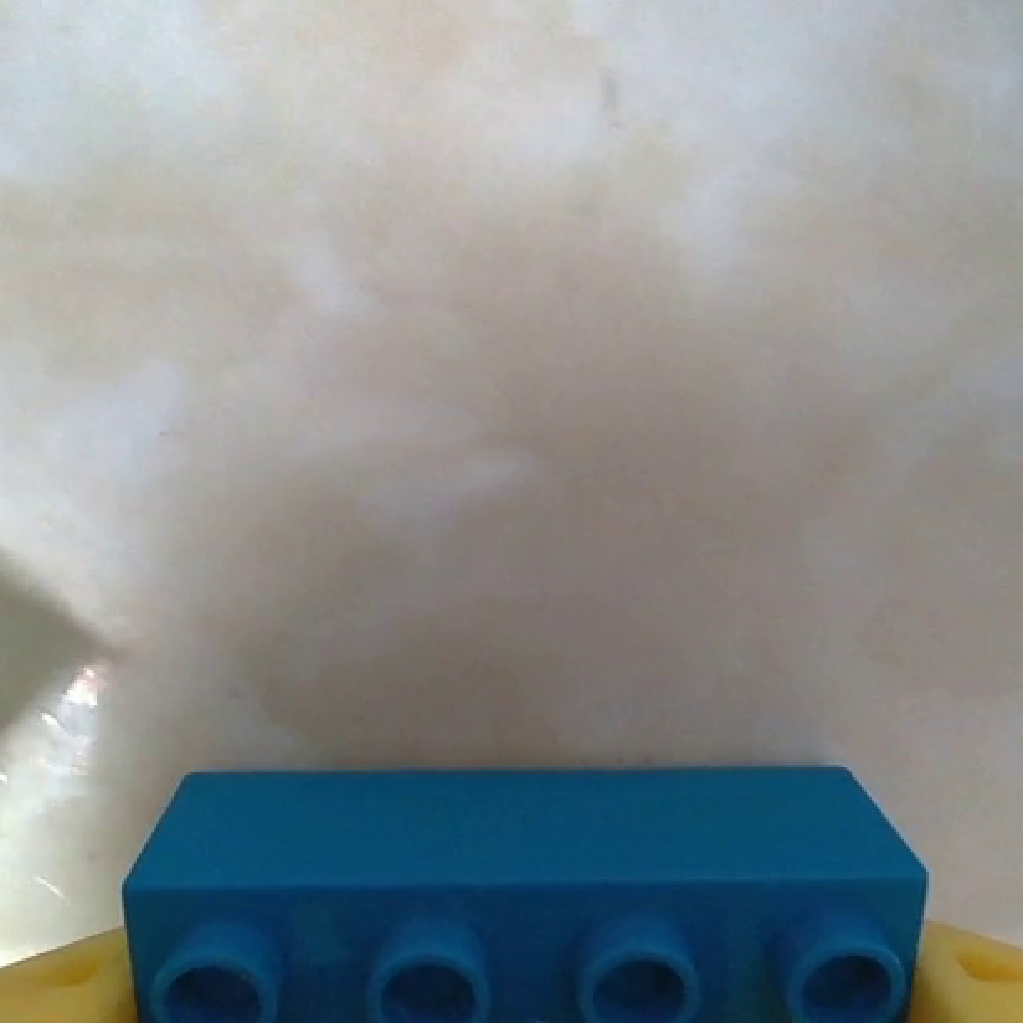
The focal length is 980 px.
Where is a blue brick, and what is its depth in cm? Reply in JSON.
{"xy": [500, 979], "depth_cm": 7.6}
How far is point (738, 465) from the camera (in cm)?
8.8
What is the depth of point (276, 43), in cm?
7.8
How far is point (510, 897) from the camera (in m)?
0.075
